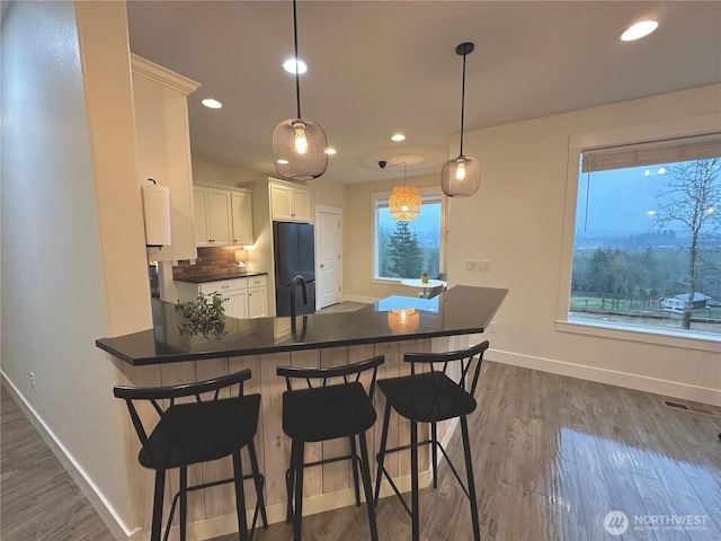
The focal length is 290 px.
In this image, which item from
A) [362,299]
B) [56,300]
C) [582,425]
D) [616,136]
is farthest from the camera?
[362,299]

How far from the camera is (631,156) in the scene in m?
2.75

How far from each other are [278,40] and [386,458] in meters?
2.57

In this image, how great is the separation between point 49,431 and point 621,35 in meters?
4.53

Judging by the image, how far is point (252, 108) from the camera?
2730 mm

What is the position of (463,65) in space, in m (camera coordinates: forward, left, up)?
(2.07, -0.73, 1.44)

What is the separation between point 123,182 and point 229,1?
109 centimetres

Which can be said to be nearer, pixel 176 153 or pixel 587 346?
pixel 176 153

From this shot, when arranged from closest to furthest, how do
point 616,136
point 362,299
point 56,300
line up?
point 56,300, point 616,136, point 362,299

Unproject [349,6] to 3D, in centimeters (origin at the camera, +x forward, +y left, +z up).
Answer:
(155, 6, 140)

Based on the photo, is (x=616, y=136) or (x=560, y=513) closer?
(x=560, y=513)

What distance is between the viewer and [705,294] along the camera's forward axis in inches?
103

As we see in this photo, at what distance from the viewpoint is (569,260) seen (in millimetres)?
2959

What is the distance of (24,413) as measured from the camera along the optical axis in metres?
2.38

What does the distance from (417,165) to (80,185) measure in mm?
4416

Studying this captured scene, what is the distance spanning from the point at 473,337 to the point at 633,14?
289 centimetres

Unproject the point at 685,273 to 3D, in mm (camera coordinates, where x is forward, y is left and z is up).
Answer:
(2693, -2977, -26)

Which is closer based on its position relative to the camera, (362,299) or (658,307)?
(658,307)

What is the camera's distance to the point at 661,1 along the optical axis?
61.2 inches

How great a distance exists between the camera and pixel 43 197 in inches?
64.2

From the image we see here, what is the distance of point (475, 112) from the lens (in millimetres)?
2840

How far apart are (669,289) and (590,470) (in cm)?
204

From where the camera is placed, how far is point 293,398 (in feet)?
3.74
